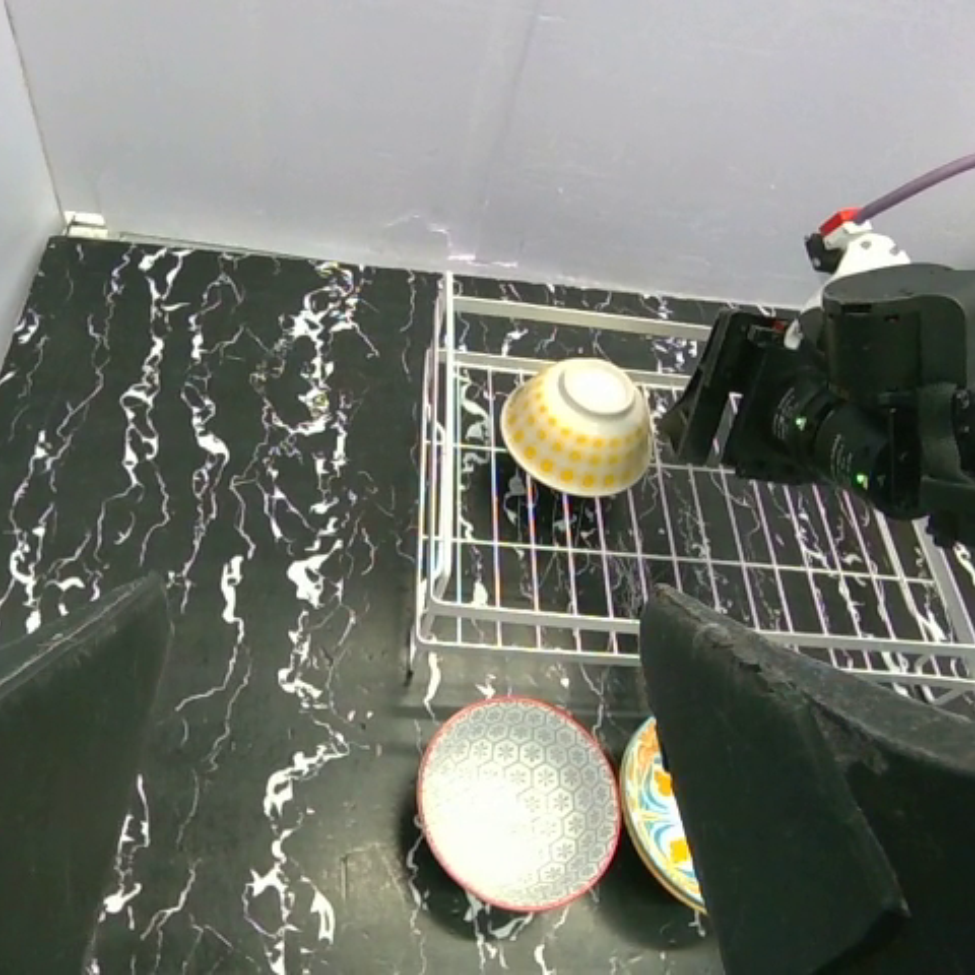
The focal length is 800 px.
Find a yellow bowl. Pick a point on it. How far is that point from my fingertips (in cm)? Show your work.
Where the fingertips would meet: at (401, 595), depth ≈ 14.9 cm
Yellow bowl: at (577, 421), depth ≈ 57.0 cm
Ahead = object depth − fingertip depth = 57.0 − 14.9 = 42.1 cm
Right of the fingertips ≈ 12.1 cm
Down from the fingertips ≈ -7.0 cm
Straight-line distance = √(ahead² + right² + down²) = √(42.1² + 12.1² + (-7.0)²) = 44.4 cm
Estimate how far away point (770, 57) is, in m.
0.64
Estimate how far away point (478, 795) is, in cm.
47.1
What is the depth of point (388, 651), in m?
0.55
